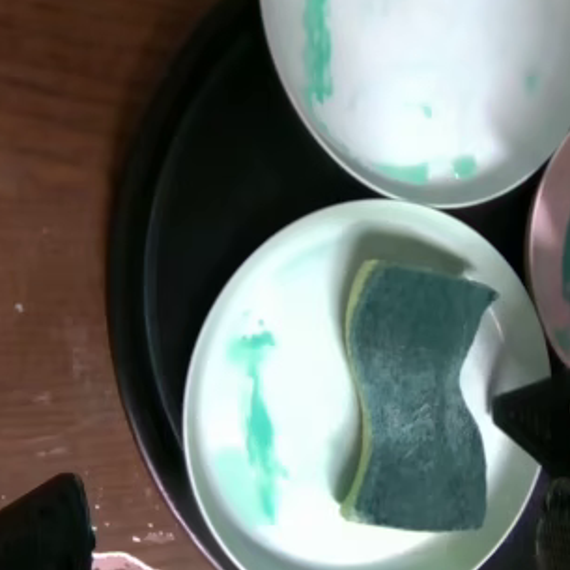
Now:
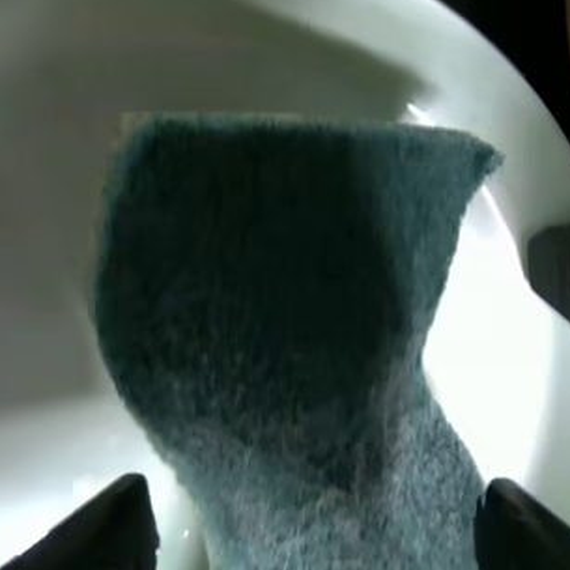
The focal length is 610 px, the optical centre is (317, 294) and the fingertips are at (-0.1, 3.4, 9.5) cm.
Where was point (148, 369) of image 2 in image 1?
[368, 346]
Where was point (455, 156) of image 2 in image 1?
[482, 292]
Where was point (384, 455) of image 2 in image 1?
[445, 401]
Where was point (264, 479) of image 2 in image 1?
[400, 399]
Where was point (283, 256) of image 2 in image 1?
[418, 315]
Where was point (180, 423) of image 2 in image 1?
[374, 370]
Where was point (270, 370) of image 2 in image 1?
[412, 353]
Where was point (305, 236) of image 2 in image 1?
[426, 310]
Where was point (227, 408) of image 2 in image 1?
[393, 366]
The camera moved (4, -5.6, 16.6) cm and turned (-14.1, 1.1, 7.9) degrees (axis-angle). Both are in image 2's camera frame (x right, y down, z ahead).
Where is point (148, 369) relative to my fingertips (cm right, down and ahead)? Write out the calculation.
Match in image 1: (368, 346)
Lens distortion: small
Corrected for the turn = (368, 346) rotated by (14.1, -1.1, -7.9) degrees = (353, 189)
Parallax in x = 353 - 148 = 205 px
Pixels from centre = 353 - 317 = 36 px
Depth = (focal length * move right - pixels from centre * move ahead) / parallax = (610 * 4 - 36 * 16.6) / 205 = (2440 - 597.6) / 205 = 1842.4 / 205 = 9.0 cm
Right of the camera = (x - centre x) * depth / focal length = (148 - 317) * 9.0 / 610 = -2.5 cm
Down from the camera = (y - centre y) * depth / focal length = (369 - 294) * 9.0 / 610 = 1.1 cm
Offset = (right, down, depth) - fingertips = (-2.5, 1.1, 9.0) - (-0.1, 3.4, 9.5) = (-2.4, -2.3, -0.5) cm
Would the fingertips close on that exact spot? no
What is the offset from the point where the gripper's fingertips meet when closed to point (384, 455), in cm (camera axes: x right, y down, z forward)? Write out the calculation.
Match in image 1: (445, 401)
Lens distortion: small
Corrected for the turn = (445, 401) rotated by (14.1, -1.1, -7.9) degrees = (435, 233)
Parallax in y = 233 - 455 = -222 px
Pixels from centre = 233 - 294 = -61 px
Depth = (focal length * move down - pixels from centre * move ahead) / parallax = (610 * (-5.6) - (-61) * 16.6) / (-222) = (-3416 - (-1012.6)) / (-222) = -2403.4 / (-222) = 10.8 cm
Right of the camera = (x - centre x) * depth / focal length = (384 - 317) * 10.8 / 610 = 1.2 cm
Down from the camera = (y - centre y) * depth / focal length = (455 - 294) * 10.8 / 610 = 2.9 cm
Offset = (right, down, depth) - fingertips = (1.2, 2.9, 10.8) - (-0.1, 3.4, 9.5) = (1.3, -0.5, 1.3) cm
Would the fingertips close on that exact spot? maybe
